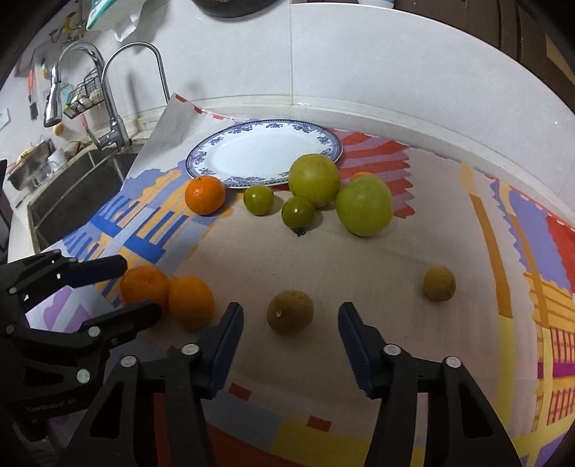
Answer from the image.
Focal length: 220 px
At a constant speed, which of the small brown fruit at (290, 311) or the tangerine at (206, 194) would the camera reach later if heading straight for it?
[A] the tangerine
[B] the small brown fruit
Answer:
[A] the tangerine
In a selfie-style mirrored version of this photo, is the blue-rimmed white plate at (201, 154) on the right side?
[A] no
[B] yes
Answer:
[B] yes
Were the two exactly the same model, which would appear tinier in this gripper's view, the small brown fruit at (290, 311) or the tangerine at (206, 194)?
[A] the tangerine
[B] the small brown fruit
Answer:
[A] the tangerine
